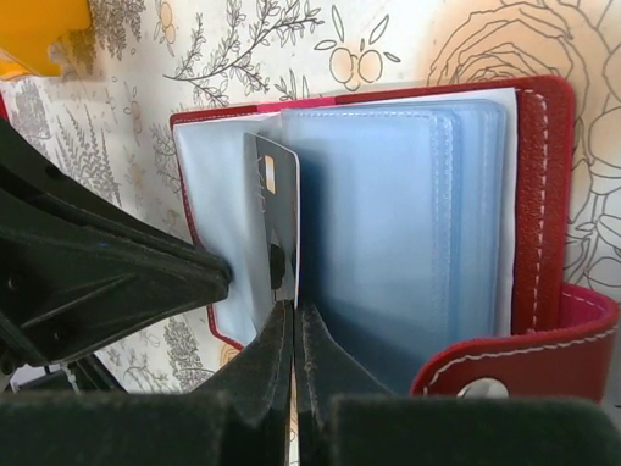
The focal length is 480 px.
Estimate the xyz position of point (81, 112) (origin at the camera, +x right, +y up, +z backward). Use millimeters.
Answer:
(-152, 79, -314)

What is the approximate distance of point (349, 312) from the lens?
0.459 feet

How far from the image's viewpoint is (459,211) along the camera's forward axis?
10.6 centimetres

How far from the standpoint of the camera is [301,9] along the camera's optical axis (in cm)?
14.0

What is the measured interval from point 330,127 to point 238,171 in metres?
0.05

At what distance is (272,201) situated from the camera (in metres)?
0.15

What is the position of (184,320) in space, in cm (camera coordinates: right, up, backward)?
(-7.0, -4.8, -26.2)

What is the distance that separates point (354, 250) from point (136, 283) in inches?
3.92

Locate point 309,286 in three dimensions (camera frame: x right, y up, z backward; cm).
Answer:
(0.0, -1.7, -15.2)

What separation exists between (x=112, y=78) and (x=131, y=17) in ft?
0.14

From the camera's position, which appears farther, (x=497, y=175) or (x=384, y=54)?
(x=384, y=54)

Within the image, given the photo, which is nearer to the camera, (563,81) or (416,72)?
(563,81)

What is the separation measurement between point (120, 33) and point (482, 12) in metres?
0.20

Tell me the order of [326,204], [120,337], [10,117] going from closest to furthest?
1. [326,204]
2. [120,337]
3. [10,117]

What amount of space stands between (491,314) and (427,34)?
65 mm

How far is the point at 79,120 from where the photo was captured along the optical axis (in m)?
0.32

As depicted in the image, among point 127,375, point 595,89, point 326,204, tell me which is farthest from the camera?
point 127,375

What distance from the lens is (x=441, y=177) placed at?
0.11 m

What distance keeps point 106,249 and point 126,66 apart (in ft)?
0.37

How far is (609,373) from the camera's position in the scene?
0.319 ft

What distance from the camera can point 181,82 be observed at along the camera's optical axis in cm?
20.2

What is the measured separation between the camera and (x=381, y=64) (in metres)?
0.12
